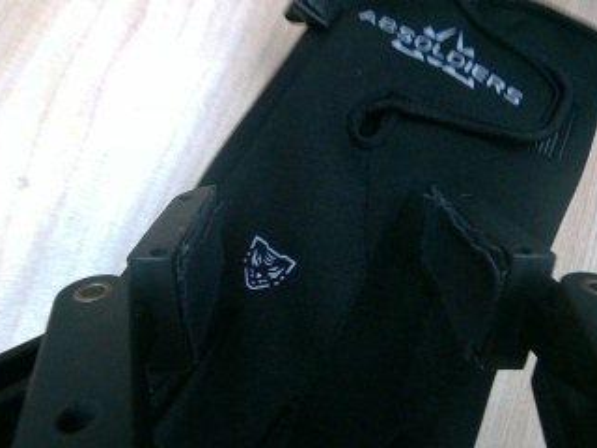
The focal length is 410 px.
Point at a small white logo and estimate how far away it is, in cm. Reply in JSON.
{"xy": [267, 266], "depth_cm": 9.4}
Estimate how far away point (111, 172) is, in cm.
13.3
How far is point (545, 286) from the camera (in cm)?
7.1
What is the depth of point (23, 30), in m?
0.140
